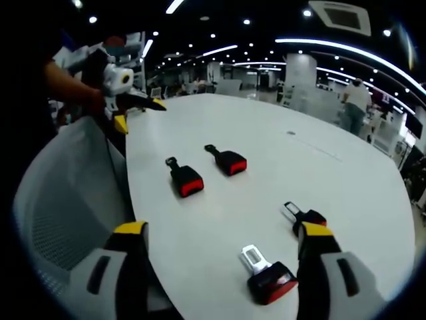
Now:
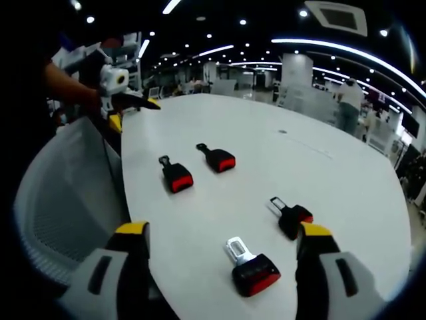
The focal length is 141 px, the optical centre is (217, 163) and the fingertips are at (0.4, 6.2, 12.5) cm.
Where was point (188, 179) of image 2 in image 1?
[198, 183]
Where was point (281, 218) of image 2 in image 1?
[296, 224]
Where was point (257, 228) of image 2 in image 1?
[272, 234]
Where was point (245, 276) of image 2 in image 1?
[262, 285]
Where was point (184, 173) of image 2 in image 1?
[194, 176]
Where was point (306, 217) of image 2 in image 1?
[320, 222]
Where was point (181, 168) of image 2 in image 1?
[190, 171]
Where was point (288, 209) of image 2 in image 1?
[302, 214]
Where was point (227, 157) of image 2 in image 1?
[238, 159]
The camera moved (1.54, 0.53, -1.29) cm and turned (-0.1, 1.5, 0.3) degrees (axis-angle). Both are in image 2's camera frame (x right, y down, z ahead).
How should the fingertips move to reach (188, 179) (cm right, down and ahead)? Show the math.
Match in image 1: (198, 183)
Lens distortion: small
With the camera's turn undone = (198, 183) rotated by (0.1, -1.5, -0.3) degrees = (194, 183)
Disparity in x = 194 - 188 = 6 px, too small to triangulate
Depth ≈ 26.7 cm
Right of the camera ≈ -5.7 cm
Down from the camera ≈ 3.2 cm
From the fingertips = (right, down, depth) - fingertips = (-5.7, 3.2, 26.7) - (0.4, 6.2, 12.5) = (-6.1, -3.0, 14.2) cm
Is that point where the fingertips would close? no
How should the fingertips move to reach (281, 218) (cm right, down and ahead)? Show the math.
Match in image 1: (296, 224)
Lens distortion: too large to triangulate
Depth ≈ 19.3 cm
Right of the camera ≈ 10.2 cm
Down from the camera ≈ 8.7 cm
From the fingertips = (right, down, depth) - fingertips = (10.2, 8.7, 19.3) - (0.4, 6.2, 12.5) = (9.8, 2.5, 6.8) cm
Is that point where the fingertips would close? no
